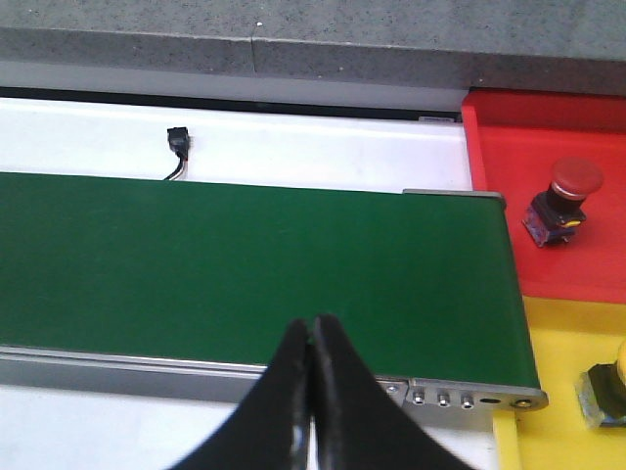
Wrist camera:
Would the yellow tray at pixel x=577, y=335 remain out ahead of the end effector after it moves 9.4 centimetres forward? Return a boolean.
True
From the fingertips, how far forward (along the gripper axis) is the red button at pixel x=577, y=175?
27 centimetres
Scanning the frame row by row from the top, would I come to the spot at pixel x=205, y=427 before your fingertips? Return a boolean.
False
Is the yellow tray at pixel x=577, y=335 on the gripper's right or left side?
Right
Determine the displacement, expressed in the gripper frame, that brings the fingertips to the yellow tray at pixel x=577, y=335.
Right 20 centimetres, down 14 centimetres, forward 22 centimetres
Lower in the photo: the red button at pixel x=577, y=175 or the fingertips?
The fingertips
